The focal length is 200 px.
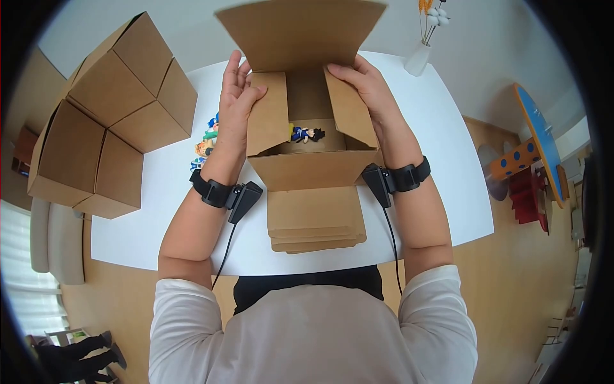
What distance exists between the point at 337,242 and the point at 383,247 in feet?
0.298

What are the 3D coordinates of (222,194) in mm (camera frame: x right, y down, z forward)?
(-106, -10, 269)

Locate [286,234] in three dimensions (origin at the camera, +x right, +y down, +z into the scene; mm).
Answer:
(-18, 56, 340)

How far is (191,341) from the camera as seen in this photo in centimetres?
15.8

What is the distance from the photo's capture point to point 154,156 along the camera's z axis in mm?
412

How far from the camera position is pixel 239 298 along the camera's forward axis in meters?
0.510

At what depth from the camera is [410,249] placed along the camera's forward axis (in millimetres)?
294

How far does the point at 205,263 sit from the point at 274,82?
0.316m

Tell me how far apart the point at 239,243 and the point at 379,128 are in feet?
0.982

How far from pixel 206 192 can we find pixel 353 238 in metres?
0.253

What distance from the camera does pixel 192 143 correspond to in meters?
0.407

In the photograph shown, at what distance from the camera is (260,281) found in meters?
0.556

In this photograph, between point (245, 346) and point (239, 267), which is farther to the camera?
point (239, 267)

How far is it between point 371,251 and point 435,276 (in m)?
0.138

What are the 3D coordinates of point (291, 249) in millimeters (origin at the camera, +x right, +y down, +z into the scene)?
(-8, 82, 334)

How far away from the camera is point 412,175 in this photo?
0.781 ft

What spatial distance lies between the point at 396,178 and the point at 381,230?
0.400 ft

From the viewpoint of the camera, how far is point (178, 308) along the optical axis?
0.626ft

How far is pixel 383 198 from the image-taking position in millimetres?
289
